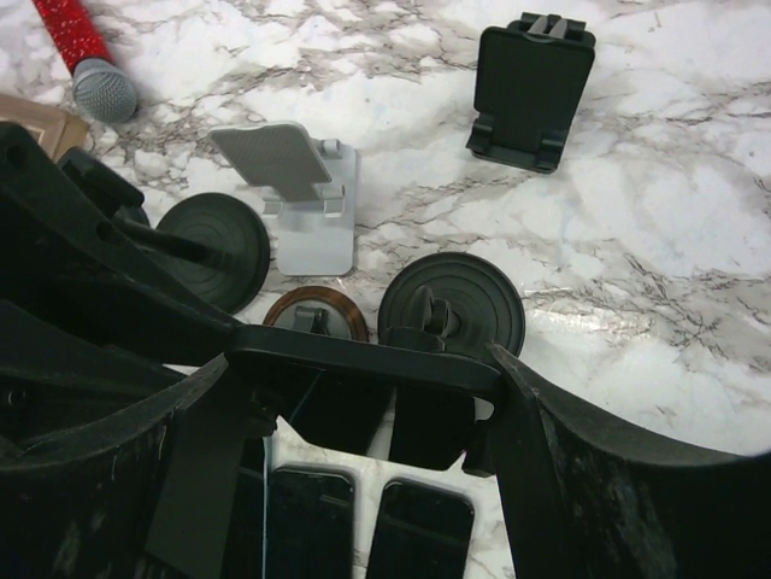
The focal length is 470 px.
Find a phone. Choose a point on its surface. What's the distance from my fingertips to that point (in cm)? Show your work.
Where the fingertips would meet: pixel (369, 354), depth ≈ 14.9 cm
Phone: pixel (424, 524), depth ≈ 35.4 cm
Forward = object depth − fingertip depth = 35.4 − 14.9 = 20.5 cm
Right of the fingertips ≈ 3.3 cm
Down from the fingertips ≈ 15.5 cm
Total distance = √(forward² + right² + down²) = √(20.5² + 3.3² + 15.5²) = 25.9 cm
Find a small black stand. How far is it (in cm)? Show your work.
Pixel: (536, 60)
Edge pixels: (477, 76), (578, 101)
Apparent span = √((578 − 477)² + (101 − 76)²) = 104 px
True span ≈ 6.7 cm
Distance = focal length × true span ÷ apparent span = 470 × 6.7 ÷ 104 = 30.3 cm
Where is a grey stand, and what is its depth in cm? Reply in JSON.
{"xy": [311, 175], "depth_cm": 33.1}
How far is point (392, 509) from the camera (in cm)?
36.0
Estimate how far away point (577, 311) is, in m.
0.35
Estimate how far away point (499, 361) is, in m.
0.12
